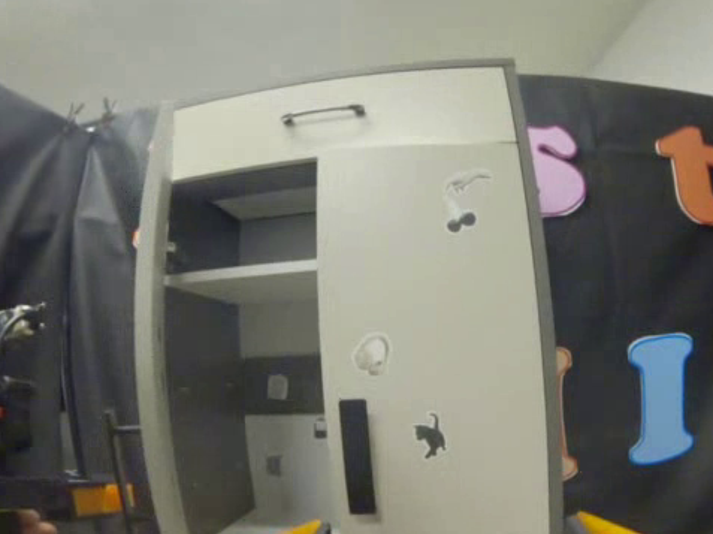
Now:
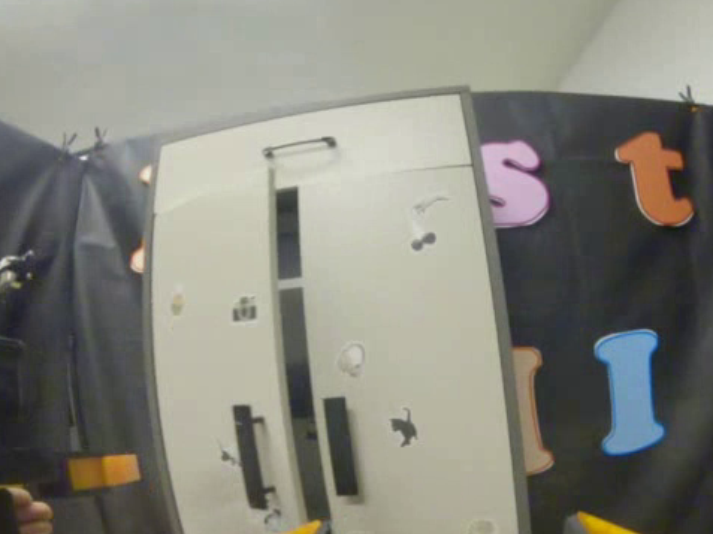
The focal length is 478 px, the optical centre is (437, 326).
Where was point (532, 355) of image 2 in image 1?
[564, 355]
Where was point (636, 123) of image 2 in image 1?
[676, 117]
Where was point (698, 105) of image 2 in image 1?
out of view
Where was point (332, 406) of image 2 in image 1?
[350, 407]
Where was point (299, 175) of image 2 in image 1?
[322, 146]
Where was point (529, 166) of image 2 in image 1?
[566, 154]
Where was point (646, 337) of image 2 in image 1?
[680, 341]
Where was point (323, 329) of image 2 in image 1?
[339, 319]
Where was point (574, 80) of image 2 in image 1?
[607, 71]
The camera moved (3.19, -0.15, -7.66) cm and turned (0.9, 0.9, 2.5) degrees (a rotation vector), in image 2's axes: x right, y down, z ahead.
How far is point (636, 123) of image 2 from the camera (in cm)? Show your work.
Match in image 1: (676, 117)
Lens distortion: too large to triangulate
Depth by eye ~ 109.0 cm
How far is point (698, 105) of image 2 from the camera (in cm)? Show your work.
Match in image 1: out of view, so can't triangulate
Depth by eye ~ 112.5 cm
